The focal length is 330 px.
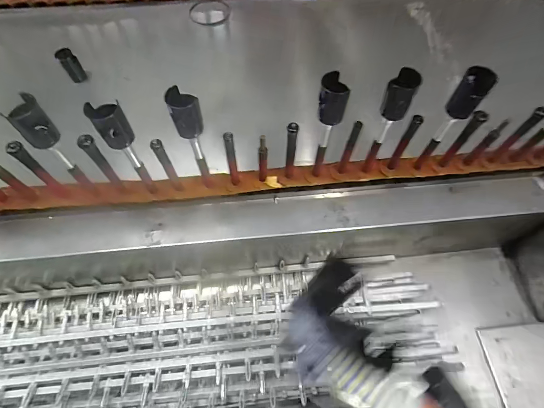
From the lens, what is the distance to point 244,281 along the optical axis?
28.32 inches

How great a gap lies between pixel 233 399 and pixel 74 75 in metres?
0.783

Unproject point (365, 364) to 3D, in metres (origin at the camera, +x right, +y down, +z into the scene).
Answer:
(0.090, 0.155, 0.317)

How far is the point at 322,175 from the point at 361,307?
0.938 feet

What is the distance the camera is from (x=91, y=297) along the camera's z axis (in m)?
0.692

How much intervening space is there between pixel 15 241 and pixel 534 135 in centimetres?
98.1

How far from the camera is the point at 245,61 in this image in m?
1.019

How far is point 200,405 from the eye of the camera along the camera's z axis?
1.953 ft

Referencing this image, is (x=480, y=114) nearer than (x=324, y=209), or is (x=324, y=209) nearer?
(x=480, y=114)

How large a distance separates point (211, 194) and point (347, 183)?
262 mm

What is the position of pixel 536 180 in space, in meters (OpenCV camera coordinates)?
(0.535, -0.047, 0.662)

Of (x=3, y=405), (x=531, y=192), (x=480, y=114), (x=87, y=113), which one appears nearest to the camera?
(x=87, y=113)

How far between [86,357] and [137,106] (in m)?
0.783

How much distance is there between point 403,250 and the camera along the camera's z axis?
0.720m

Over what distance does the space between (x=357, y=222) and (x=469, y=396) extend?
40.8cm

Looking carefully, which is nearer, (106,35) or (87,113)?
(87,113)

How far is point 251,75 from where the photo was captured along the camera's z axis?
3.417ft

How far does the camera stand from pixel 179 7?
93.5 centimetres

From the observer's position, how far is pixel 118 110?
42.3 centimetres

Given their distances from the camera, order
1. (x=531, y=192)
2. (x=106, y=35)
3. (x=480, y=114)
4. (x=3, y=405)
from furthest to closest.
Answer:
1. (x=106, y=35)
2. (x=531, y=192)
3. (x=3, y=405)
4. (x=480, y=114)

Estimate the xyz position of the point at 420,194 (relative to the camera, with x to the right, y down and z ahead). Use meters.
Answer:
(0.301, -0.019, 0.665)

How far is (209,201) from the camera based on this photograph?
636 millimetres
